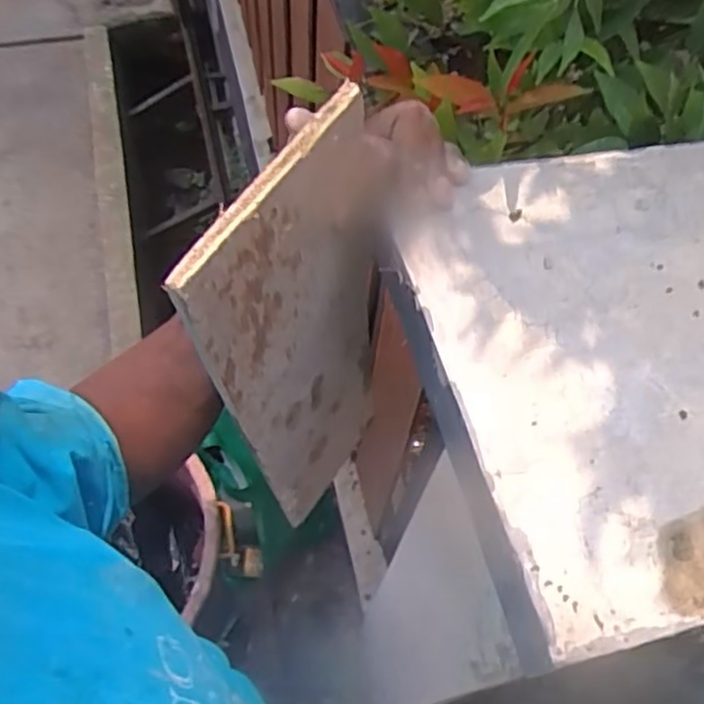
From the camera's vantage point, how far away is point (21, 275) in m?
2.064

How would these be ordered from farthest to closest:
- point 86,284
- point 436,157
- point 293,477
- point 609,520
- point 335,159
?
1. point 86,284
2. point 293,477
3. point 436,157
4. point 335,159
5. point 609,520

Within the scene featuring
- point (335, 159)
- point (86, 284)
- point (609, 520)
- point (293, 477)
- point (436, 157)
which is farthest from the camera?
point (86, 284)

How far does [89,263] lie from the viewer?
83.86 inches

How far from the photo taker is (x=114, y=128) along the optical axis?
2393mm

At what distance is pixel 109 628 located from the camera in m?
0.266

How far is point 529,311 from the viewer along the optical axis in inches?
12.33

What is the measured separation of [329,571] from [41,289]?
126.2cm

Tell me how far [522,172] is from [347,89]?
113 mm

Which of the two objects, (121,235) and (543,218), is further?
(121,235)

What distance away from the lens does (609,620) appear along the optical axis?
249mm

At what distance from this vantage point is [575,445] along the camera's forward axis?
11.15 inches

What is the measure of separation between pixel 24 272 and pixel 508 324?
2.081 m

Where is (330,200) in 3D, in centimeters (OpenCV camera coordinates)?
(-1.0, -6.9, 31.5)

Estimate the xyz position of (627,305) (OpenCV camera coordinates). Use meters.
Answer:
(0.127, -0.021, 0.318)

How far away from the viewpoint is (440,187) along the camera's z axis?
1.094ft

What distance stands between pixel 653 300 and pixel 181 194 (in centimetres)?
249.2

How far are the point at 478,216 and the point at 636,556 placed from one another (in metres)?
0.169

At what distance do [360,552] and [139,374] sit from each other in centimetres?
90.8

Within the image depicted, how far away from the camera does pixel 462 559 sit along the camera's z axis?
1.199 metres

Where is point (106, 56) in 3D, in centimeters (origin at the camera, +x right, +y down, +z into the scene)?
(-88.3, -106.4, 247.5)

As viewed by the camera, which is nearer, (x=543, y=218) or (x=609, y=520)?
(x=609, y=520)

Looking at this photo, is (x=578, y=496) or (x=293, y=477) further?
(x=293, y=477)
